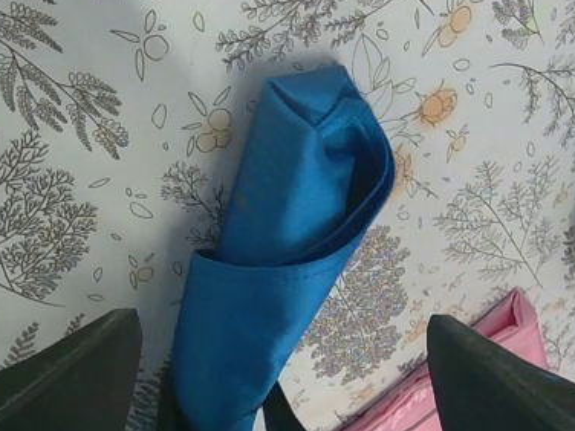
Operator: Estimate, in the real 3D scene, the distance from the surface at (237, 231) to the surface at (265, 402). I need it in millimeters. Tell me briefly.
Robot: About 91mm, straight-line.
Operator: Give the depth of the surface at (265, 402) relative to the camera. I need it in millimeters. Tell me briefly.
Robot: 272mm from the camera.
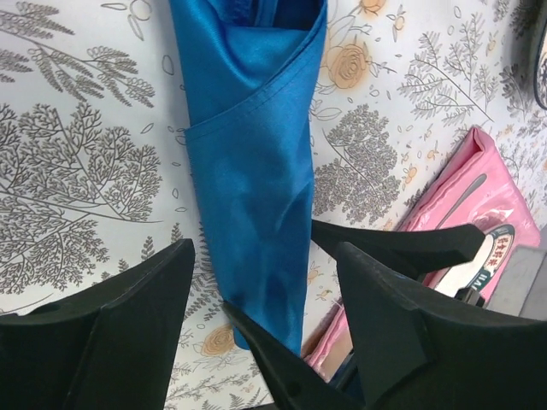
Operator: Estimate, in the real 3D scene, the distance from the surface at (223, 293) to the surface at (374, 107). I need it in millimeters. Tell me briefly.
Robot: About 169mm, straight-line.
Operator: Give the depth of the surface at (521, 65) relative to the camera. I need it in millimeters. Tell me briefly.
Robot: 309mm from the camera.
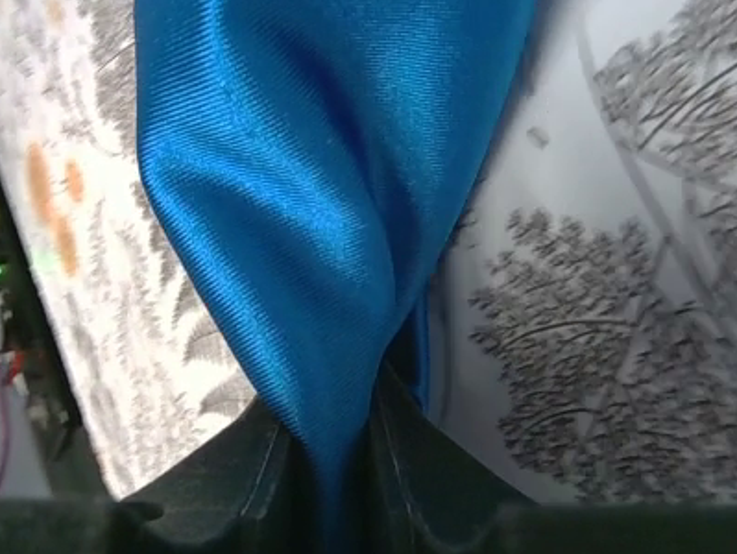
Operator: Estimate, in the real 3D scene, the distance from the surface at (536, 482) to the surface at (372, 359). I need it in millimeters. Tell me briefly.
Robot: About 42mm, straight-line.
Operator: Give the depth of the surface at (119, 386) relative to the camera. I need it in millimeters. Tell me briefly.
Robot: 301mm from the camera.
